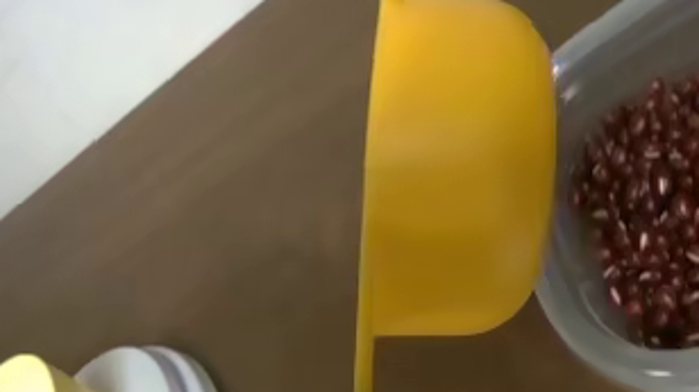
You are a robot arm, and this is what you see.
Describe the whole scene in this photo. A yellow plastic cup with a flat handle is seen side-on over a brown surface, next to a clear container of small dark red beans on the right. Part of a pale yellow object and some white, rounded objects show at the bottom left. A white area fills the top left corner.
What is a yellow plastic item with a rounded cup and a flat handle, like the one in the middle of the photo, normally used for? It is normally used for scooping or measuring out ingredients.
What's the range from the camera to the spot at pixel column 255, row 202? I need it in millimetres. No need to be exact. I'd say 445mm.
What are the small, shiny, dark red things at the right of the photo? They look like dried red beans, such as adzuki beans.
